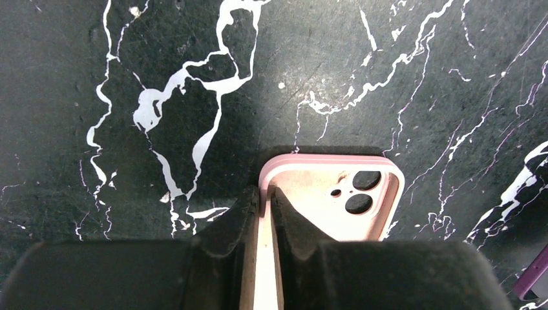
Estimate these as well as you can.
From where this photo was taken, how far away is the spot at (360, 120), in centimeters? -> 13.4
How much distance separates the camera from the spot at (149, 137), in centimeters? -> 12.6
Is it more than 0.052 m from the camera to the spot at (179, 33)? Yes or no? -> Yes
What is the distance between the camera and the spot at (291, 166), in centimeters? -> 13.7
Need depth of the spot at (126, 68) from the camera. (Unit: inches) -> 4.3
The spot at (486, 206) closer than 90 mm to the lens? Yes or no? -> No
